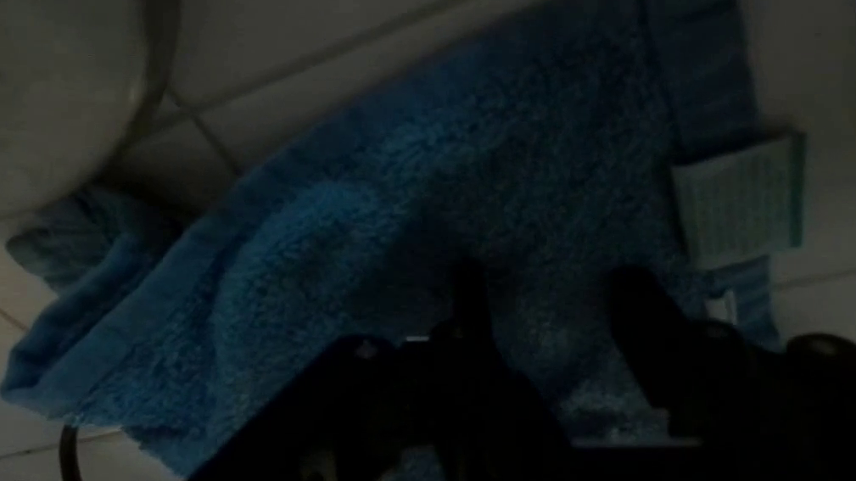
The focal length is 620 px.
From this photo, how wide is the pale tag? Report lengths in cm. Format: JSON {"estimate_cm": 2.7}
How far away from the viewer does the pale tag sit? Report lengths in cm. Format: JSON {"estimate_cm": 14.3}
